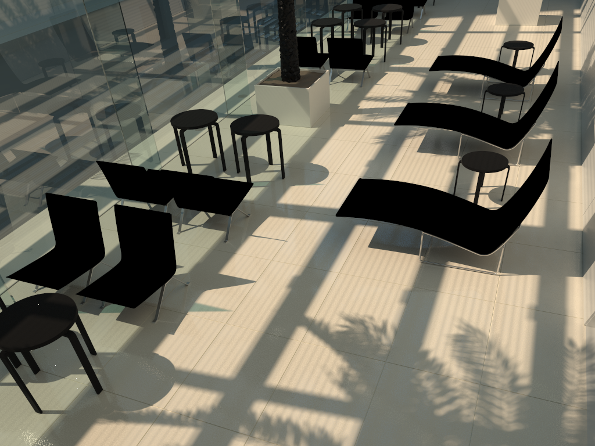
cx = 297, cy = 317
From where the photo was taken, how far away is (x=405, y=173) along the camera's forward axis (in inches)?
285

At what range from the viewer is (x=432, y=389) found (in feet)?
14.1

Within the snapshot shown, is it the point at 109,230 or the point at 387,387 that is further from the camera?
the point at 109,230

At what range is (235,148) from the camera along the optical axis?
733cm

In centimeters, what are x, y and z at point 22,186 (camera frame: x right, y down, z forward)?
(-307, -147, 567)

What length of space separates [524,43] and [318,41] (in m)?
5.03

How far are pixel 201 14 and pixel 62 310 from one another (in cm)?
613

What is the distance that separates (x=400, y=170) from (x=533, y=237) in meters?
2.26

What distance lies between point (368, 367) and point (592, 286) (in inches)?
94.0

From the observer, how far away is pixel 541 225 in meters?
6.05

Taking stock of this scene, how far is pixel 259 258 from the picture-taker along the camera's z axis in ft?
19.4

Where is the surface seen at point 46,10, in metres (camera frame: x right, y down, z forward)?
(-2.72, -3.32, 5.48)

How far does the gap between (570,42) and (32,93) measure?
11.4 m

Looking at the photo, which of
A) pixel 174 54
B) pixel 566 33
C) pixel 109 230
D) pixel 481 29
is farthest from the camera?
pixel 481 29

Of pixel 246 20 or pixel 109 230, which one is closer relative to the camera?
pixel 109 230

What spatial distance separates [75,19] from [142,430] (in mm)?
4859

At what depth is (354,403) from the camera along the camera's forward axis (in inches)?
167

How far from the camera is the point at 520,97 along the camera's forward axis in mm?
9147

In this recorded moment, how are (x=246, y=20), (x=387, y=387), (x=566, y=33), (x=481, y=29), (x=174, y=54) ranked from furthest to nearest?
(x=481, y=29)
(x=566, y=33)
(x=246, y=20)
(x=174, y=54)
(x=387, y=387)

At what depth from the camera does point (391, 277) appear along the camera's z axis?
5488 mm

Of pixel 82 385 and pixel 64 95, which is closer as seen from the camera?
pixel 82 385

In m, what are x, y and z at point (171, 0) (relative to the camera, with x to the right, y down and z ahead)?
(-1.82, -4.58, 7.31)

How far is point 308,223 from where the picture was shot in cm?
640
